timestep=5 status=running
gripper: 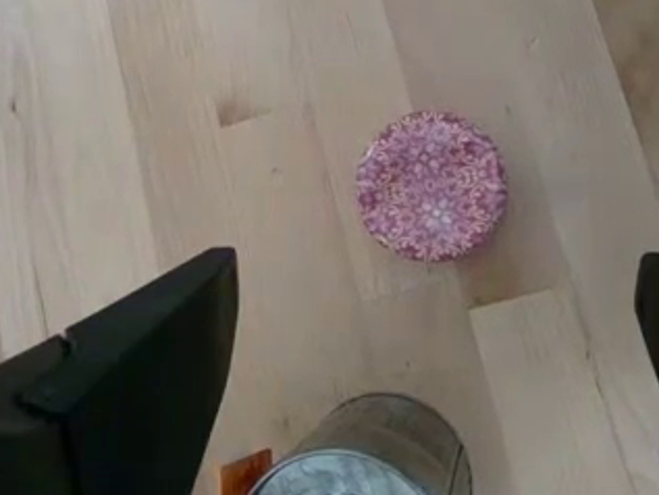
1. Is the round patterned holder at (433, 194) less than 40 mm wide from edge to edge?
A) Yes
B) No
B
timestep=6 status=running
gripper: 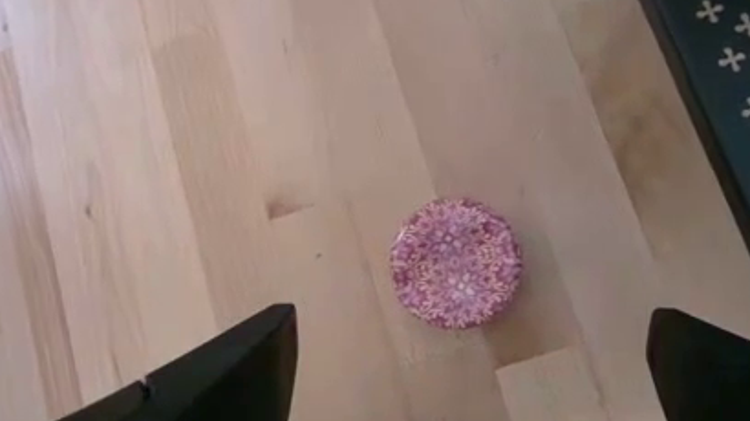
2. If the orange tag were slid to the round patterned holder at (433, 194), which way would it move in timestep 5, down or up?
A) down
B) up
B
